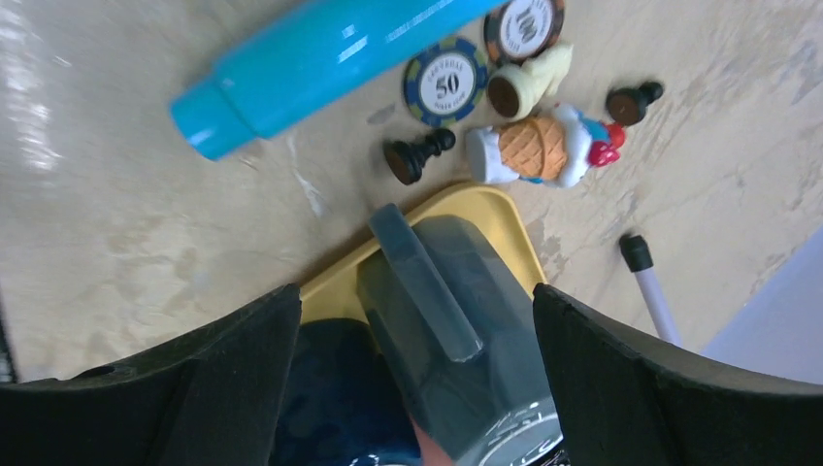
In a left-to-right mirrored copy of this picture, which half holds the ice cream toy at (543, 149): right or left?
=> Left.
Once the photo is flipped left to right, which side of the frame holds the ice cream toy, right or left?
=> Left.
